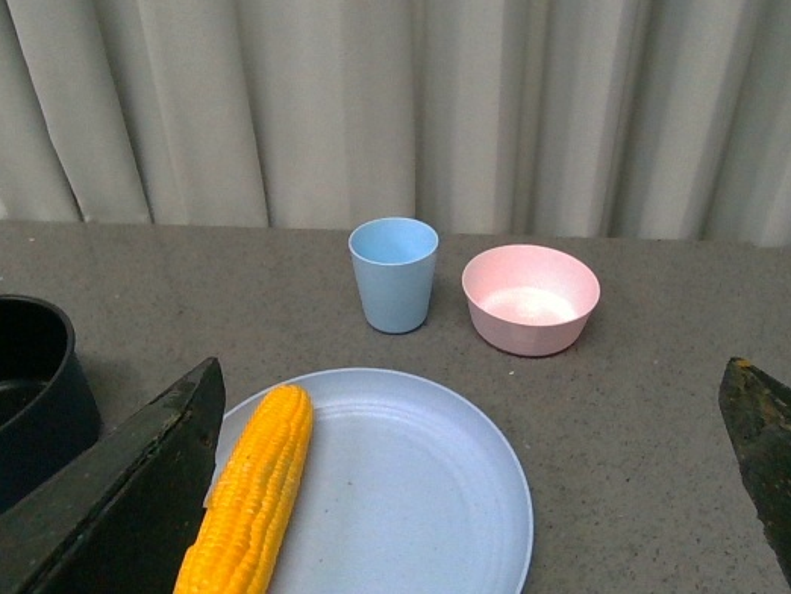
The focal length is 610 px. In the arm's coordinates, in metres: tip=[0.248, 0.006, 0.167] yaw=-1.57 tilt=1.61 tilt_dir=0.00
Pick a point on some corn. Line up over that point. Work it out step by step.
Corn: at (234, 552)
Spot straight below the gripper: below the image
Offset right in the image ≈ -0.105 m
Offset up in the image ≈ 0.119 m
Image right, in the arm's axes = (cos(yaw), sin(yaw)) = (cos(-1.57), sin(-1.57)) = (0.001, -1.000)
Image up, in the arm's axes = (-sin(yaw), cos(yaw)) = (1.000, 0.001)
Move = offset right × image right + offset up × image up = -0.105 × (0.001, -1.000) + 0.119 × (1.000, 0.001) = (0.119, 0.105) m
Target = tip + move = (0.248, 0.006) + (0.119, 0.105) = (0.367, 0.111) m
Length of the move = √(0.119² + 0.105²) = 0.159 m
Lined up before moving (within 0.02 m)? 0.159 ≥ 0.02, so no
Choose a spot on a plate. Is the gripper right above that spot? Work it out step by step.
Plate: at (415, 499)
Spot straight below the gripper: below the image
Offset right in the image ≈ -0.013 m
Offset up in the image ≈ 0.187 m
Image right, in the arm's axes = (cos(yaw), sin(yaw)) = (cos(-1.57), sin(-1.57)) = (0.001, -1.000)
Image up, in the arm's axes = (-sin(yaw), cos(yaw)) = (1.000, 0.001)
Move = offset right × image right + offset up × image up = -0.013 × (0.001, -1.000) + 0.187 × (1.000, 0.001) = (0.187, 0.013) m
Target = tip + move = (0.248, 0.006) + (0.187, 0.013) = (0.435, 0.019) m
Length of the move = √(0.187² + 0.013²) = 0.187 m
Lined up (within 0.02 m)? 0.187 ≥ 0.02, so no
